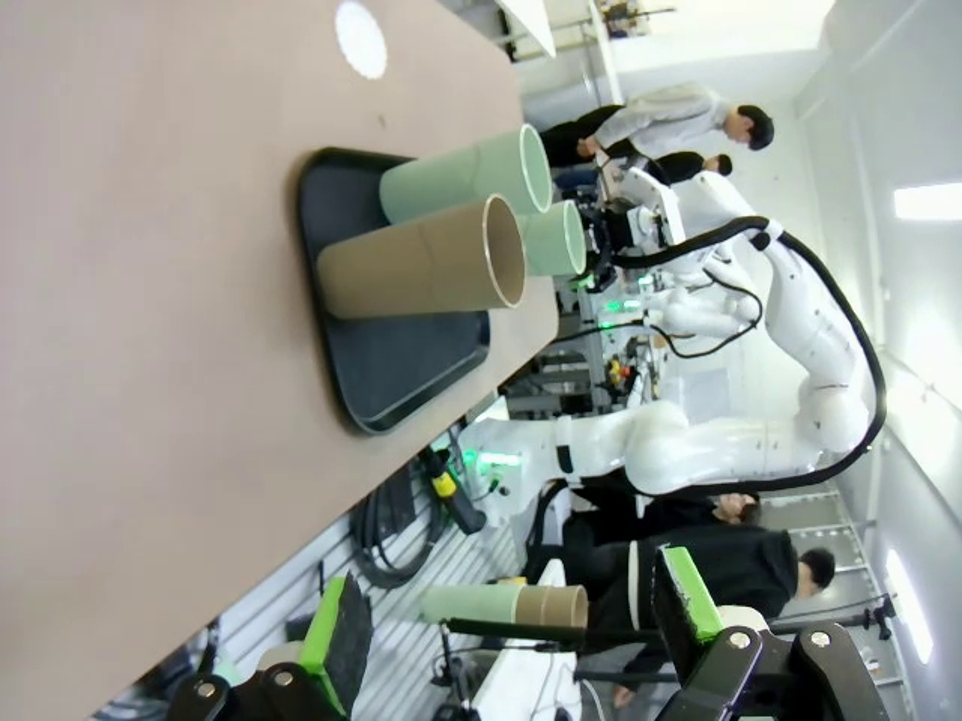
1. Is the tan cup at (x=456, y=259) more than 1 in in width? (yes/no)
Yes
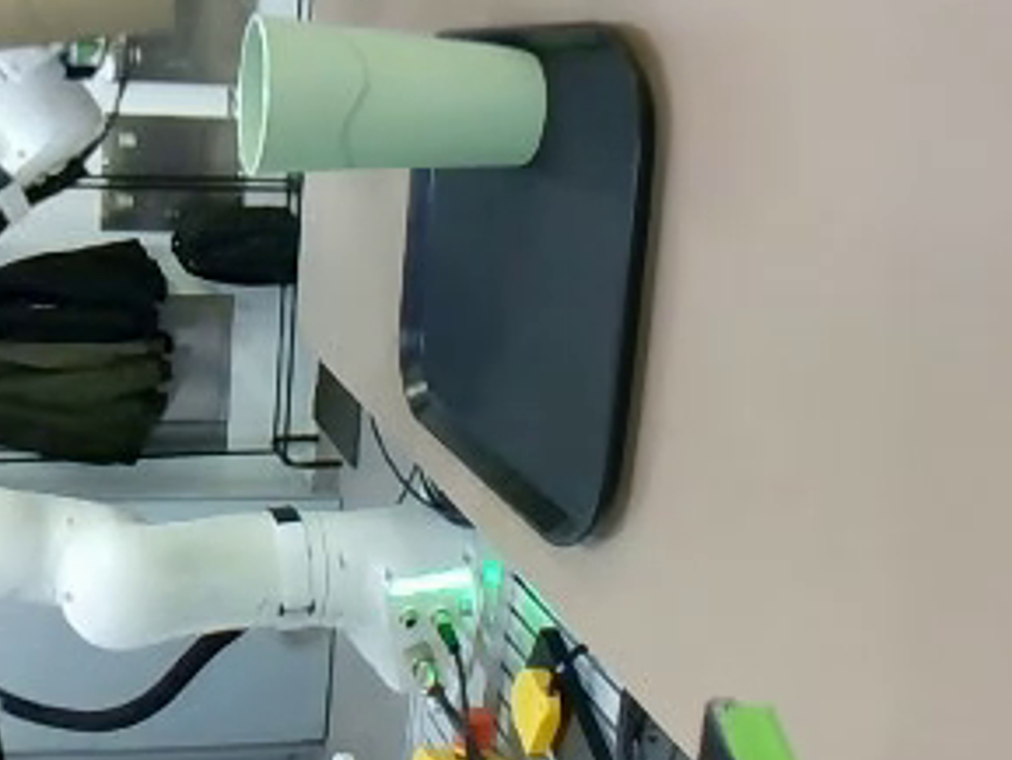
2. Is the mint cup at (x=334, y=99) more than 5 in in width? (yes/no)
No
